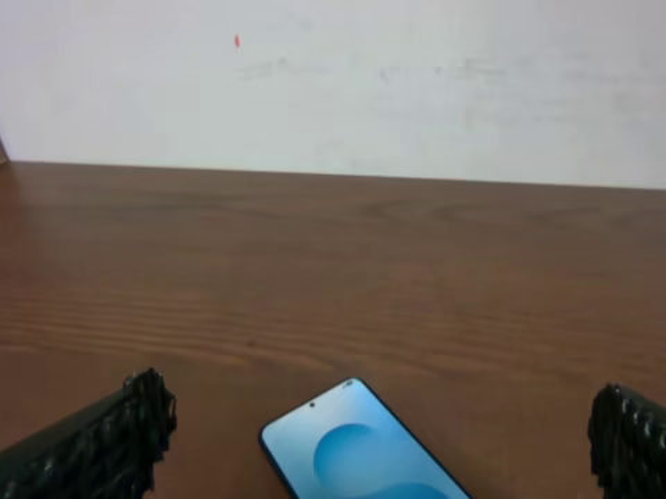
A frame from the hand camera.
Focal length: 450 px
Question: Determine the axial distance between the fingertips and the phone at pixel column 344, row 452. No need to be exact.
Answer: 11 centimeters

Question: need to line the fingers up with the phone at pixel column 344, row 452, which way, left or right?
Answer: left

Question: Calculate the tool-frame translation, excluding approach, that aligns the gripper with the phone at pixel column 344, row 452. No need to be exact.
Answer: 2 centimeters to the left, 14 centimeters down

